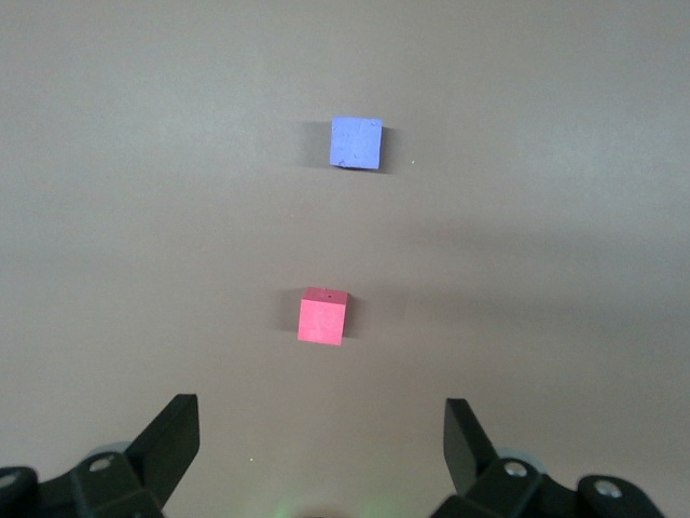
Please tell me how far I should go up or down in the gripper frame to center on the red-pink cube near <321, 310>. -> Down 35mm
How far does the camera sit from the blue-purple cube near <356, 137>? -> 512mm
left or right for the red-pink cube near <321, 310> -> Left
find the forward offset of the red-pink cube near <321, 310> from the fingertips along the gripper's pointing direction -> 396mm
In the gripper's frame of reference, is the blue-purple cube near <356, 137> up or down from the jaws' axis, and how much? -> Up 185mm
